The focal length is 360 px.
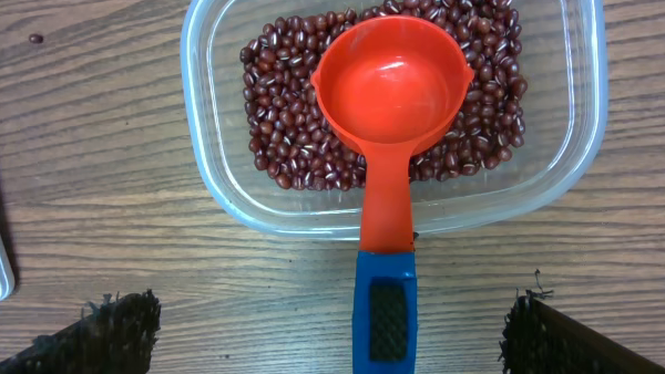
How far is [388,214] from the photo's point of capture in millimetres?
130

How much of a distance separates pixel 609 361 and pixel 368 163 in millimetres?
95

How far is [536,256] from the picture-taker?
0.208 metres

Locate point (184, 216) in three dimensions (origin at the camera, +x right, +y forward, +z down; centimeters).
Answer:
(-9.5, 23.1, 1.9)

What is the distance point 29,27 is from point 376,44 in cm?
22.8

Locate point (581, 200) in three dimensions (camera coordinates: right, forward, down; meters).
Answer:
(0.141, 0.201, 0.008)

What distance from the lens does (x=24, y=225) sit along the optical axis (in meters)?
0.246

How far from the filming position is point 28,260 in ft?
0.816

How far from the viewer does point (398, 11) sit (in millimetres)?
170

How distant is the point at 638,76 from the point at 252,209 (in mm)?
215

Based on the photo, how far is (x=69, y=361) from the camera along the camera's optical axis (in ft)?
0.210

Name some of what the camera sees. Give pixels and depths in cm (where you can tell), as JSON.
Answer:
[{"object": "red scoop", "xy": [389, 84], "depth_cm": 16.6}, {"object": "clear plastic tub", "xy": [206, 51]}]

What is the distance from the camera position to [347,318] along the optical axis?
226 mm

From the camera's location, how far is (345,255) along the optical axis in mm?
221

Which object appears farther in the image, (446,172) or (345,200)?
(345,200)

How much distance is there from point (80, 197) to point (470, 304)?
0.852 feet

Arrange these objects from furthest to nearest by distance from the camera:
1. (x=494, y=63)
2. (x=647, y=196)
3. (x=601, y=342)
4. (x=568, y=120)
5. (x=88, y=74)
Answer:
1. (x=88, y=74)
2. (x=647, y=196)
3. (x=494, y=63)
4. (x=568, y=120)
5. (x=601, y=342)

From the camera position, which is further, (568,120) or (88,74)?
(88,74)
